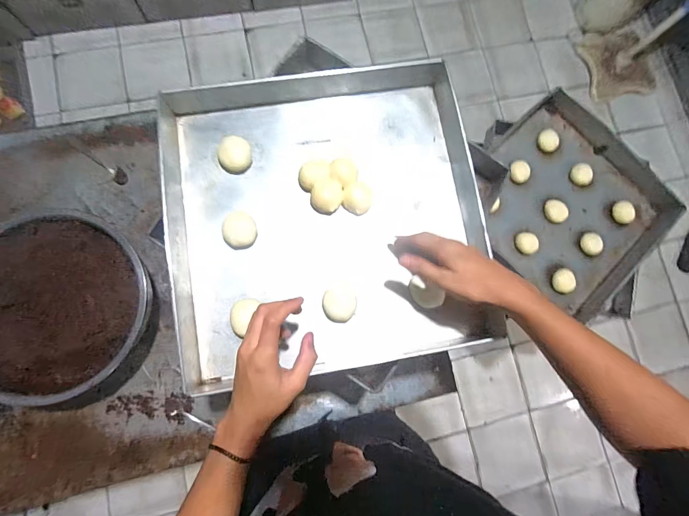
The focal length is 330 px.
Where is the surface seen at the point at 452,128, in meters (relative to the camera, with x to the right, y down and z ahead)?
(0.179, -0.214, 0.552)

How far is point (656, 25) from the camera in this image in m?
1.64

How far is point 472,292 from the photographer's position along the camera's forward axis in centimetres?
41.7

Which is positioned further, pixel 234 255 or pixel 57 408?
pixel 57 408

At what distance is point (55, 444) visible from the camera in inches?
27.17

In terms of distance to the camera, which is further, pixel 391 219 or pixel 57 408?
pixel 57 408

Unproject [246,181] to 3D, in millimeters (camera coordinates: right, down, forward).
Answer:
(-165, -128, 560)

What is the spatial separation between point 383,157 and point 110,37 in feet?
6.08

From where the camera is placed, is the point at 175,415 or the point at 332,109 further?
the point at 175,415

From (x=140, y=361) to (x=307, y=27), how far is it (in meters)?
1.72

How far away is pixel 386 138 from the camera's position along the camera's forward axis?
588 millimetres

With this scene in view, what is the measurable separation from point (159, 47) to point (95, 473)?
1823 mm

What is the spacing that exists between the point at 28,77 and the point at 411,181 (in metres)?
2.05

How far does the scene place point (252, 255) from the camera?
548mm

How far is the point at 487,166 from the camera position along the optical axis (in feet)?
1.90

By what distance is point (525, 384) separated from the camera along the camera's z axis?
1.49 metres

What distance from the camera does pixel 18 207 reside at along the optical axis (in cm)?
77.8

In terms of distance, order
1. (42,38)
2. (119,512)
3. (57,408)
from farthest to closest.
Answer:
(42,38) → (119,512) → (57,408)

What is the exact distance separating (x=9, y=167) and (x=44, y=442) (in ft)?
2.09

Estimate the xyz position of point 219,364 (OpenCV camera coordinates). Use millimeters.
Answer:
(-190, 162, 508)

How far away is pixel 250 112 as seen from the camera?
573mm

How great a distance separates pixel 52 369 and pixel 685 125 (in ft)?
8.66

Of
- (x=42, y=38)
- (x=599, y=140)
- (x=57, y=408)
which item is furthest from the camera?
(x=42, y=38)
